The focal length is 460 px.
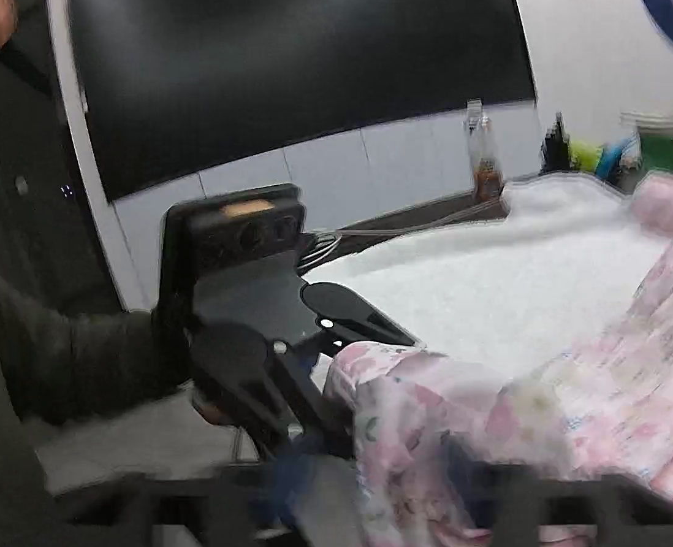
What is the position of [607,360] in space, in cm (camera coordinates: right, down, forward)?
(17.1, 5.1, 25.1)

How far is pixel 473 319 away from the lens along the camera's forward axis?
1.352 ft

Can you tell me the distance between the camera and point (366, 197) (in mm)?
2247

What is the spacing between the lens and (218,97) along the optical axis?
1.920 metres

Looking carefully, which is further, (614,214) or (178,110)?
(178,110)

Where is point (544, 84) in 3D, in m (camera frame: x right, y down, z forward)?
(1.251, -1.219, 2.487)

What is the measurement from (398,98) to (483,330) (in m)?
2.053

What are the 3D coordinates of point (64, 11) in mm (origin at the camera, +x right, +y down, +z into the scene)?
(-1262, -1242, 1590)

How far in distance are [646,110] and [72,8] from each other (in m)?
3.112

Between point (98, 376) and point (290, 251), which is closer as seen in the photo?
point (290, 251)

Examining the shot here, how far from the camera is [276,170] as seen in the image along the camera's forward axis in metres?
2.073

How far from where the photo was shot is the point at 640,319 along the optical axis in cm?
26.1

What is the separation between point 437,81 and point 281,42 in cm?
83.7

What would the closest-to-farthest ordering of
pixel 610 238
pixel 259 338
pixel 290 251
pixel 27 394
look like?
pixel 259 338 → pixel 290 251 → pixel 27 394 → pixel 610 238

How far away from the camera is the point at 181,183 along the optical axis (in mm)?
1942

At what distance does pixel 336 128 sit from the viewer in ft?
6.978

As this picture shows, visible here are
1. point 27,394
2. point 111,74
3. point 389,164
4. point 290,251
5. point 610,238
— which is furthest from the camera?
point 389,164

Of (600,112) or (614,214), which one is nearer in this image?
(614,214)

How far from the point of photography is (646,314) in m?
0.260

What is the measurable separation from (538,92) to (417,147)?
0.985 m

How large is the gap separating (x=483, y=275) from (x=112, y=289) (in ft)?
6.202

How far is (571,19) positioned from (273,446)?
319.3 centimetres

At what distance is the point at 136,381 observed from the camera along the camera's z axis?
14.94 inches
